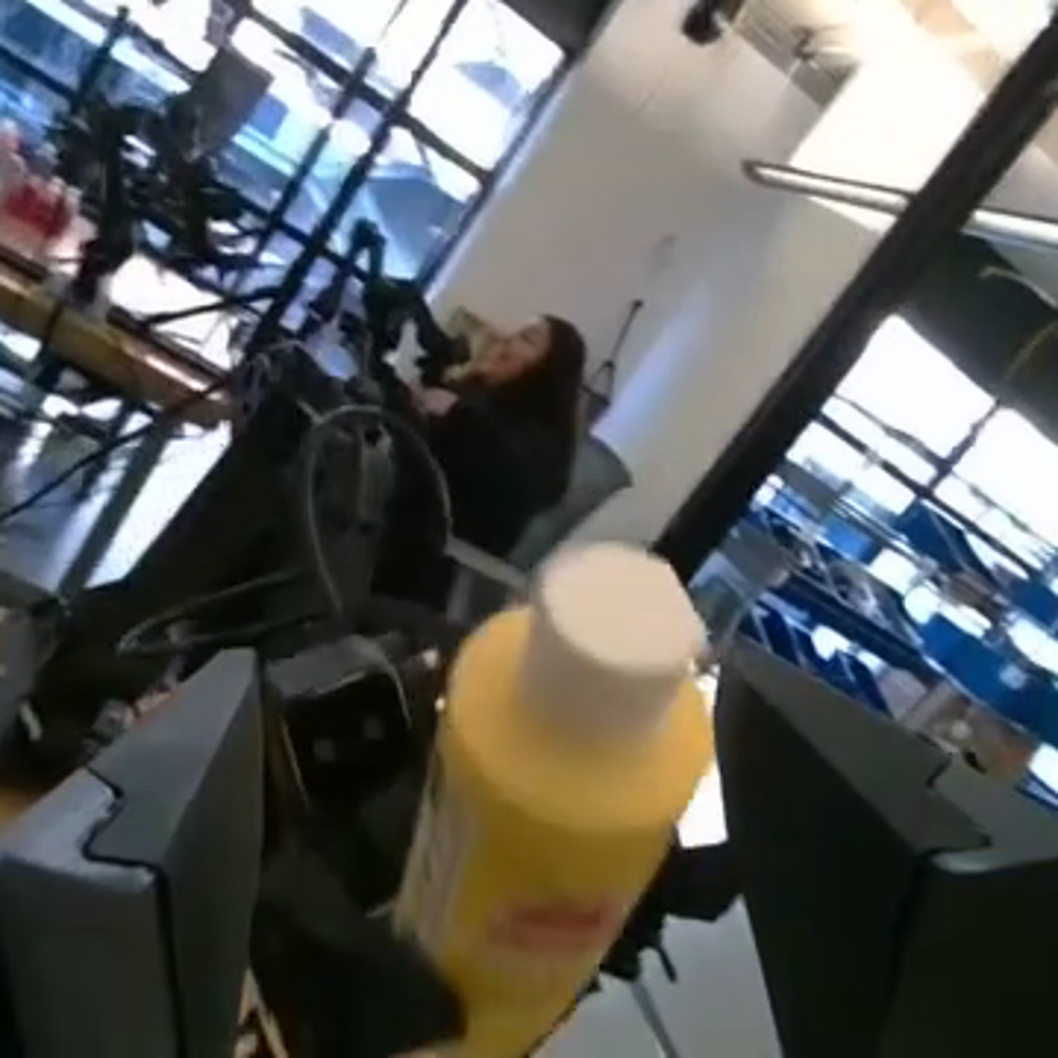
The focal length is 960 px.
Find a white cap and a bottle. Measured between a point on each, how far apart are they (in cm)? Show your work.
White cap: pixel (618, 636), depth ≈ 14.1 cm
Bottle: pixel (574, 747), depth ≈ 15.3 cm
Difference in the image plane ≈ 2.0 cm
Depth difference = 15.3 - 14.1 = 1.2 cm
Straight-line distance = √(difference in the image plane² + depth difference²) = √(2.0² + 1.2²) = 2.3 cm
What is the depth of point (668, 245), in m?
4.58
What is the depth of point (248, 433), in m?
0.56
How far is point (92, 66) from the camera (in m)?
3.58
